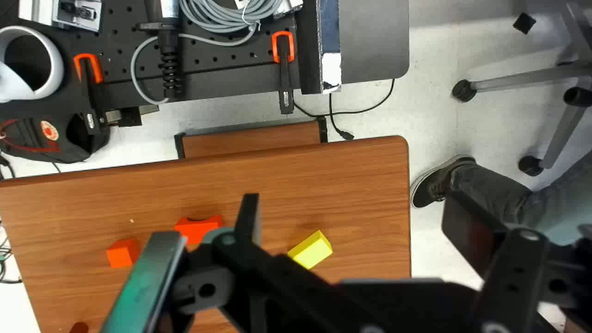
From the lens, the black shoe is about 47.6in away.
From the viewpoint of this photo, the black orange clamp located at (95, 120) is 19.3in away.
